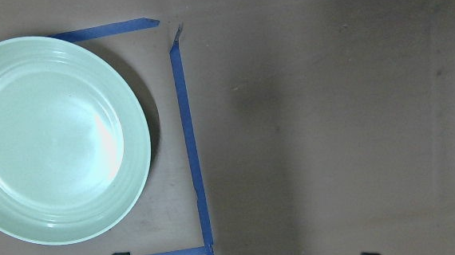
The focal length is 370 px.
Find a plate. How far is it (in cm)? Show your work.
Position in the image: (50, 149)
Opposite edges: (49, 38), (49, 244)
Apparent size = 244 - 38 = 206 px
Physical size ≈ 19.7 cm
Depth = focal length × physical size / apparent size = 370 × 19.7 / 206 = 35.4 cm
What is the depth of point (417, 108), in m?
0.357
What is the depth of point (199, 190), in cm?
37.5
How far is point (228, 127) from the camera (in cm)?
36.2
